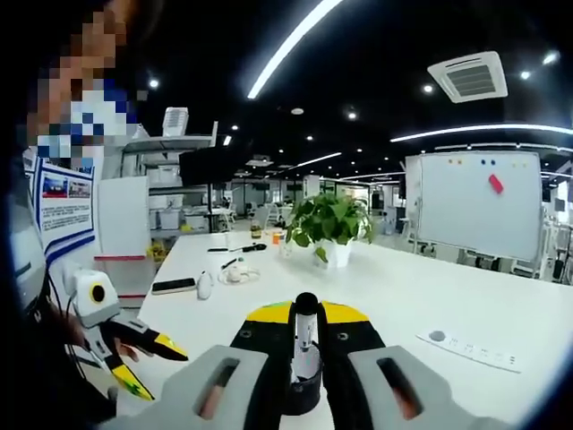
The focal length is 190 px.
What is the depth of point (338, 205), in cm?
64.1
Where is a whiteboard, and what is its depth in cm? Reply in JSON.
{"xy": [462, 206], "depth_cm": 82.9}
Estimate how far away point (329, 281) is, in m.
0.634
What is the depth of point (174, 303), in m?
0.414
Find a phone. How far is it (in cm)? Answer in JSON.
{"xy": [175, 286], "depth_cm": 49.9}
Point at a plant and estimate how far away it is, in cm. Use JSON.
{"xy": [327, 217], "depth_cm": 67.3}
